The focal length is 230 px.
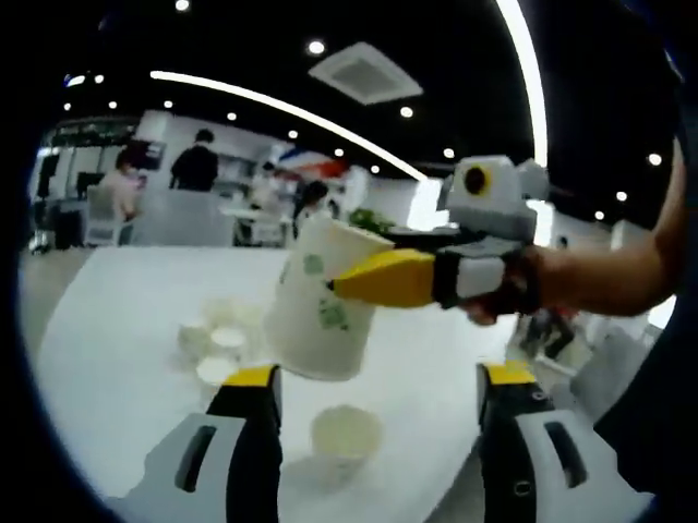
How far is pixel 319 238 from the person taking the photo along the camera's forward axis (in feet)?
0.37

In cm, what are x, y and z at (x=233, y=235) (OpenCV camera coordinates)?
(-172.6, -40.1, 250.0)

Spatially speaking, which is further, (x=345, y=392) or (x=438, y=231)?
(x=345, y=392)

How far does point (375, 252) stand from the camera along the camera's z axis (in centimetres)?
11.5

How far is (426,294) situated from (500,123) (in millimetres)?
3693

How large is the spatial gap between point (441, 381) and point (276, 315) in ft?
1.40

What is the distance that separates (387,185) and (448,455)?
651.8cm

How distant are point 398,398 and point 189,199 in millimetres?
1128

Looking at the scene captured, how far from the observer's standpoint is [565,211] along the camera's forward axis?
3.67 meters

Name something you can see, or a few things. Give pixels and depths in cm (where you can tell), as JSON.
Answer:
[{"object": "single cup", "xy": [345, 432], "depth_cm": 18.5}, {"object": "white table", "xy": [109, 305]}]

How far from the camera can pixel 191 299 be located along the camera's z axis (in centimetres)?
45.6

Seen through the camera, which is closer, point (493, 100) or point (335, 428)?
point (335, 428)

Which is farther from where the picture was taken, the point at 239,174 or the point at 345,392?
the point at 239,174

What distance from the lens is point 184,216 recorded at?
787 mm

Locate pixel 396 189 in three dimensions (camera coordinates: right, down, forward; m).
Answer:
(0.645, -2.159, 6.080)

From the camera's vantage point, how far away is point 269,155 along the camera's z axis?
441.7cm

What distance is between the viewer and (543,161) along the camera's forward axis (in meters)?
2.38

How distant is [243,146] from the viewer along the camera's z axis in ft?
12.72
